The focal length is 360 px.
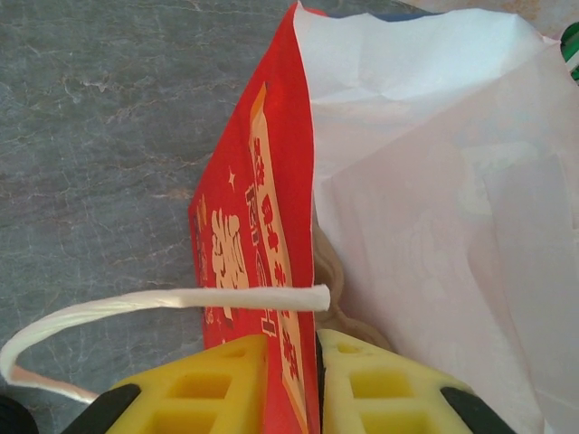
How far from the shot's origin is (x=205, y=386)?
0.236 ft

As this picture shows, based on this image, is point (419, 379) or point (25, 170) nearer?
point (419, 379)

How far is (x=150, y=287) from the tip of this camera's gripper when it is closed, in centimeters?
25.4

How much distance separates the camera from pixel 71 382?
0.28 metres

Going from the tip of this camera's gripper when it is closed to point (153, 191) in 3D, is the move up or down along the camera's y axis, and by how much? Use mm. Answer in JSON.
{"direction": "up", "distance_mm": 60}

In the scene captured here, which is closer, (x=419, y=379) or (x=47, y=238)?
(x=419, y=379)

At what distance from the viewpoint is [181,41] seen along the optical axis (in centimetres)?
36.6

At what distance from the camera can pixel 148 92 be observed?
346 mm

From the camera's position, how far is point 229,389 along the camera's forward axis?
2.53 inches

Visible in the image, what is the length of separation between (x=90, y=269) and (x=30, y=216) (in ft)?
0.21

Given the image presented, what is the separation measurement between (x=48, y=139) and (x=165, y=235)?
0.429 ft

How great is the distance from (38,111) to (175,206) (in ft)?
0.47

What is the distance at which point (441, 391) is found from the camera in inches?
2.42

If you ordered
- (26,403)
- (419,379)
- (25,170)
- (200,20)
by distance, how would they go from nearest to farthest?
(419,379)
(26,403)
(25,170)
(200,20)

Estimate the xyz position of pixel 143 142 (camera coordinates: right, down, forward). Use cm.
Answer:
(-13.4, -7.2, 33.6)

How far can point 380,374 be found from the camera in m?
0.07

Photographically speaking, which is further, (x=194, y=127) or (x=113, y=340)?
(x=194, y=127)

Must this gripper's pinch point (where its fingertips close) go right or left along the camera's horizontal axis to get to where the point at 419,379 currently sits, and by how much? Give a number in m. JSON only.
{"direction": "right", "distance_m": 0.024}

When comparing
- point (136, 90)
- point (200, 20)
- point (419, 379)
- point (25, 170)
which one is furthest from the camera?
point (200, 20)

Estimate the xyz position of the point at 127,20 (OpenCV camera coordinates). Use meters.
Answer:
(-0.158, -0.197, 0.352)

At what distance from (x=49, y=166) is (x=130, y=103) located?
0.303ft

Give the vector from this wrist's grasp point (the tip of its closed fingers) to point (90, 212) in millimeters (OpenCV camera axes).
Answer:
(-173, -39, 217)

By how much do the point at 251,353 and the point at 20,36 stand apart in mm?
385

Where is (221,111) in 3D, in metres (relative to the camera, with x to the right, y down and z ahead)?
(-0.066, -0.110, 0.366)

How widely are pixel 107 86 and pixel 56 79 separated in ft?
0.14

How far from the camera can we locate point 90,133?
1.057 ft

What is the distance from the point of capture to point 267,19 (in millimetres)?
405
